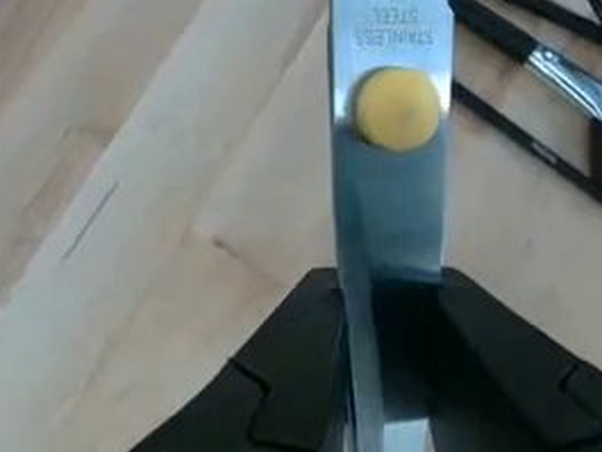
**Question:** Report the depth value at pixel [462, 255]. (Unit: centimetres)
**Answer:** Somewhere near 29.6 cm.

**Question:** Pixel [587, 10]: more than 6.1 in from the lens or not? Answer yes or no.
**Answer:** Yes.

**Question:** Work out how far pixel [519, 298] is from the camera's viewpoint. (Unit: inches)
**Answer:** About 11.6 in.

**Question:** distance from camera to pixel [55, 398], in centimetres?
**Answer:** Approximately 27.5 cm.

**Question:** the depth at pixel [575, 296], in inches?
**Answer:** Estimated at 11.6 in.

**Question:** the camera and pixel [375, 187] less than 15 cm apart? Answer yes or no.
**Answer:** Yes.

